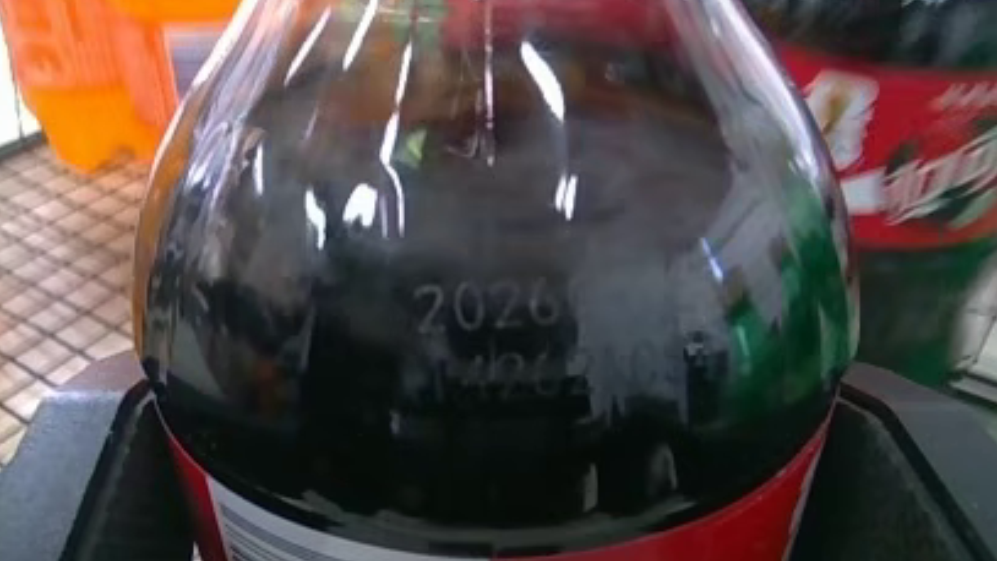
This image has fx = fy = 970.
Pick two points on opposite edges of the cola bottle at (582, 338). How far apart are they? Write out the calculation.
Physical size ≈ 5.5 cm
Edges: (135, 338), (856, 338)
Size in pixels = 856 - 135 = 721 px
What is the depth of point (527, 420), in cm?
6.1
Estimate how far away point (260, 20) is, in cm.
7.3
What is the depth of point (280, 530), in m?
0.07
